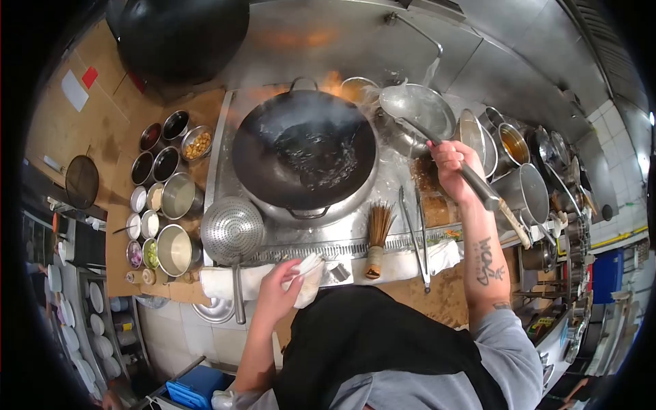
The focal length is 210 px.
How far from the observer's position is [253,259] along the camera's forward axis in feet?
2.285

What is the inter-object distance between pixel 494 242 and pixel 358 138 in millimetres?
520

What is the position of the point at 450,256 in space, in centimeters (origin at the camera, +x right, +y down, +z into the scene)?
(41.2, 20.9, 71.5)

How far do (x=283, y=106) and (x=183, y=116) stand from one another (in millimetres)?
514

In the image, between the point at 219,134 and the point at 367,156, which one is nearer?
the point at 367,156

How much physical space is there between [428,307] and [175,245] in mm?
1620

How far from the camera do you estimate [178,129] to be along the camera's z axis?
641 millimetres

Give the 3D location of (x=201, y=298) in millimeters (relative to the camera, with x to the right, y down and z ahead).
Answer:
(-540, 366, 601)

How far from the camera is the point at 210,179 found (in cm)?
69.3

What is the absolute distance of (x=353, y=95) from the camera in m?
0.773

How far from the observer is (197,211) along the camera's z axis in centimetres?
61.6

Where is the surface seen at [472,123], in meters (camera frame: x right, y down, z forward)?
(0.503, -0.305, 0.661)

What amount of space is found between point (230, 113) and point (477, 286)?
1054 millimetres

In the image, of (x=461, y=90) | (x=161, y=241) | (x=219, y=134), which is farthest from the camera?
(x=461, y=90)

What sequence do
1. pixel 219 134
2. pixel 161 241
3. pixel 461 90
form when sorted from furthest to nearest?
pixel 461 90 > pixel 219 134 > pixel 161 241

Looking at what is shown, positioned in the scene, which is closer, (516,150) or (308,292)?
(308,292)

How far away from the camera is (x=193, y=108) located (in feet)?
2.479

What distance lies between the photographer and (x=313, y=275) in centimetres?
58.9

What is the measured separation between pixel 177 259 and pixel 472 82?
163.1cm

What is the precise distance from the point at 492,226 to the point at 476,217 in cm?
4.0

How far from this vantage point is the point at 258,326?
0.325m

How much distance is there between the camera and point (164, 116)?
74.6 centimetres
